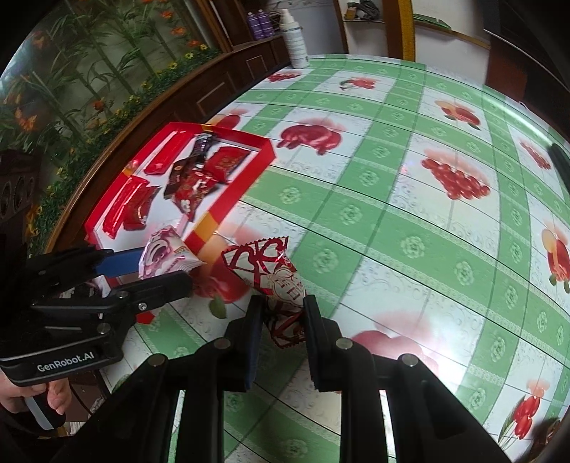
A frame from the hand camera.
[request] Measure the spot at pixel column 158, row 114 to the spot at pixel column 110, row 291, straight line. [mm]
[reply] It's about 1035 millimetres.
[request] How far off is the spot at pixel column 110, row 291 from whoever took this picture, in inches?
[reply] The depth is 4 inches.
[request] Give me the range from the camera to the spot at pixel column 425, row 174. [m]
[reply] 0.19 metres, roughly.
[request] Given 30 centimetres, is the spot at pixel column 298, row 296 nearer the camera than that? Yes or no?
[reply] yes
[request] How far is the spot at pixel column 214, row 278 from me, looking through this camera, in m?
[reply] I'd say 0.21 metres.
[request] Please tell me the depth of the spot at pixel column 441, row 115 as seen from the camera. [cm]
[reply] About 23 centimetres from the camera.
